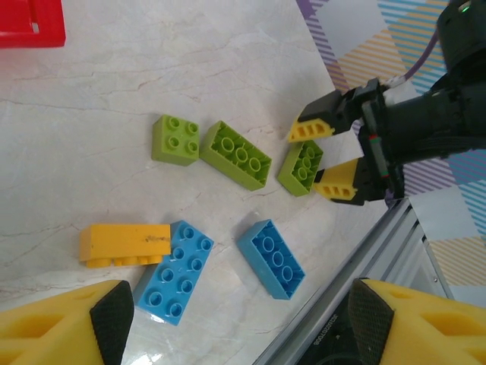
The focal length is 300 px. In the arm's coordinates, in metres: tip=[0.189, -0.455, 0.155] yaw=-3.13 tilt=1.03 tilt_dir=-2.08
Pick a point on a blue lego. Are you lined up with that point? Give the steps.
Blue lego: pixel (262, 246)
Spot straight below the gripper: (106, 299)
Gap right in the picture: about 0.111 m
Gap up in the picture: about 0.042 m
Picture right, in the arm's axes = (cos(yaw), sin(yaw)) = (cos(-3.13), sin(-3.13)) = (-1.000, -0.012)
Picture up, in the arm's axes = (-sin(yaw), cos(yaw)) = (0.012, -1.000)
Move = gap right * picture right + gap up * picture up = 0.111 * (-1.000, -0.012) + 0.042 * (0.012, -1.000) = (-0.110, -0.043) m
Goal = tip + move = (0.189, -0.455) + (-0.110, -0.043) = (0.079, -0.498) m
Length of the move = sqrt((-0.110)^2 + (-0.043)^2) = 0.118 m
Lined up (within 0.02 m)? 0.118 >= 0.02, so no
